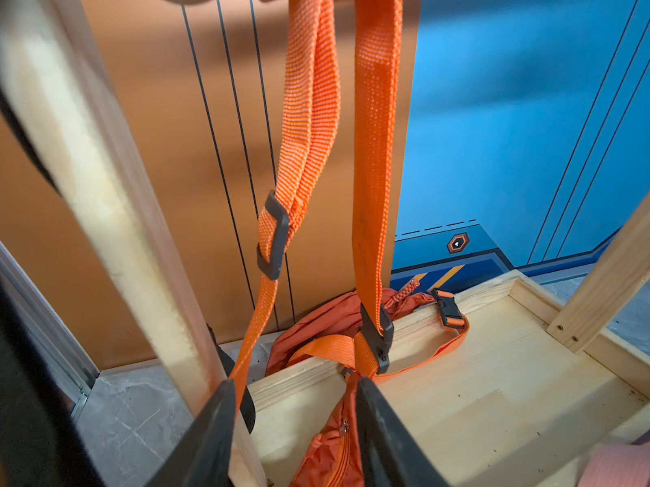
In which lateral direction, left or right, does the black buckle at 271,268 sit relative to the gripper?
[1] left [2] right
[1]
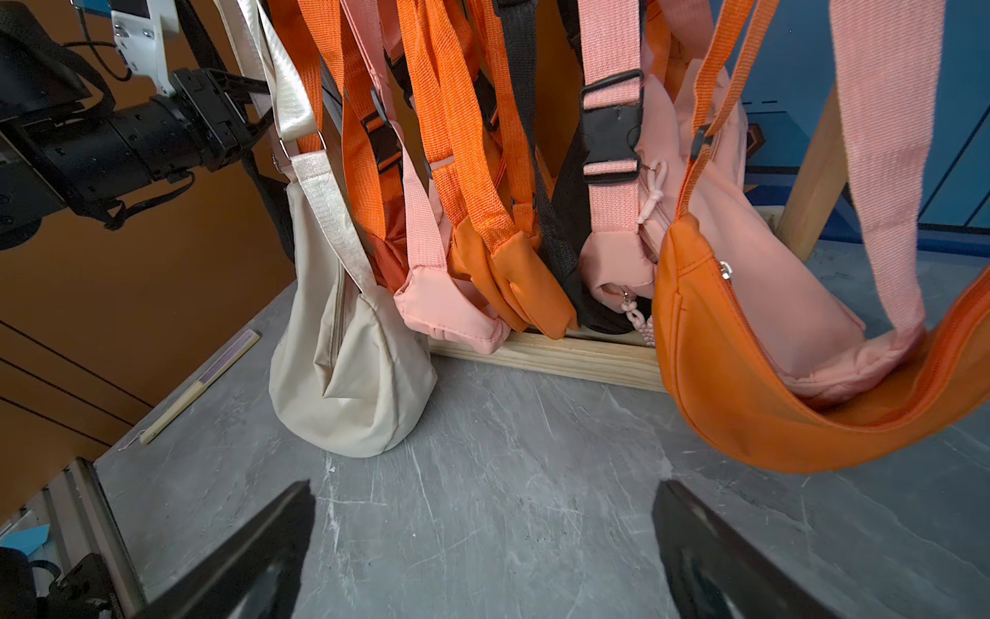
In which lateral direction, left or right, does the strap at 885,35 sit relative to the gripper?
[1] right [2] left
[1]
